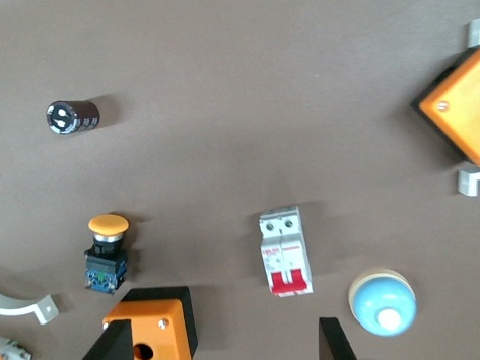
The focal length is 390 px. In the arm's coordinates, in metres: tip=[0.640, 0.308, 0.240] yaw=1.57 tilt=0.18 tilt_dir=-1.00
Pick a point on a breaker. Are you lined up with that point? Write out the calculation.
Breaker: at (283, 240)
Where the gripper would land: (274, 197)
Offset right in the picture ≈ 0.013 m
Offset up in the picture ≈ -0.025 m
Picture right, in the arm's axes = (cos(yaw), sin(yaw)) = (cos(1.57), sin(1.57)) = (0.001, 1.000)
Picture up, in the arm's axes = (-sin(yaw), cos(yaw)) = (-1.000, 0.001)
Move = offset right × picture right + offset up × picture up = 0.013 × (0.001, 1.000) + (-0.025) × (-1.000, 0.001) = (0.025, 0.013) m
Target = tip + move = (0.640, 0.308) + (0.025, 0.013) = (0.665, 0.321) m
Length of the move = √(0.025² + 0.013²) = 0.028 m
Lined up (within 0.02 m)? 0.028 ≥ 0.02, so no
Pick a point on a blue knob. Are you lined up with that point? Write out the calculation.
Blue knob: at (381, 296)
Where the gripper would land: (274, 197)
Offset right in the picture ≈ 0.105 m
Offset up in the picture ≈ -0.087 m
Picture right, in the arm's axes = (cos(yaw), sin(yaw)) = (cos(1.57), sin(1.57)) = (0.001, 1.000)
Picture up, in the arm's axes = (-sin(yaw), cos(yaw)) = (-1.000, 0.001)
Move = offset right × picture right + offset up × picture up = 0.105 × (0.001, 1.000) + (-0.087) × (-1.000, 0.001) = (0.087, 0.105) m
Target = tip + move = (0.640, 0.308) + (0.087, 0.105) = (0.727, 0.413) m
Length of the move = √(0.087² + 0.105²) = 0.136 m
Lined up (within 0.02 m)? 0.136 ≥ 0.02, so no
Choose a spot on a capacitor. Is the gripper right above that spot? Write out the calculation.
Capacitor: at (67, 117)
Where the gripper would land: (274, 197)
Offset right in the picture ≈ -0.185 m
Offset up in the picture ≈ 0.084 m
Picture right, in the arm's axes = (cos(yaw), sin(yaw)) = (cos(1.57), sin(1.57)) = (0.001, 1.000)
Picture up, in the arm's axes = (-sin(yaw), cos(yaw)) = (-1.000, 0.001)
Move = offset right × picture right + offset up × picture up = -0.185 × (0.001, 1.000) + 0.084 × (-1.000, 0.001) = (-0.084, -0.185) m
Target = tip + move = (0.640, 0.308) + (-0.084, -0.185) = (0.556, 0.123) m
Length of the move = √((-0.084)² + (-0.185)²) = 0.203 m
Lined up (within 0.02 m)? 0.203 ≥ 0.02, so no
